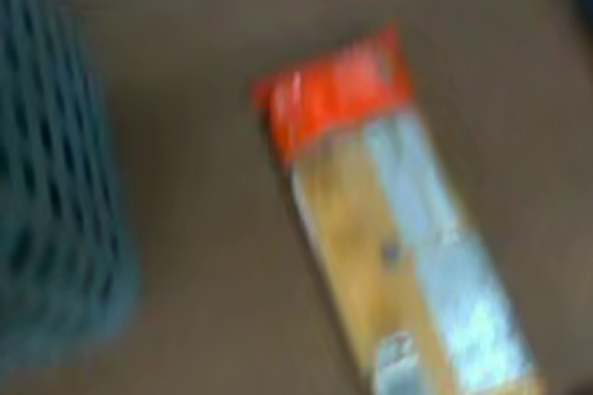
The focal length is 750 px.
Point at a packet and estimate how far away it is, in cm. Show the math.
Location: (437, 345)
Endpoints: (346, 338), (498, 285)
Span in the image = sqrt((498 - 346)^2 + (338 - 285)^2) = 161 px
Actual span ≈ 8.6 cm
Depth = focal length * actual span / span in the image = 750 * 8.6 / 161 = 40.1 cm
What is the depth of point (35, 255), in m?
0.330
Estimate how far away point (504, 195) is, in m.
0.436
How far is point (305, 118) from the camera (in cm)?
43.9
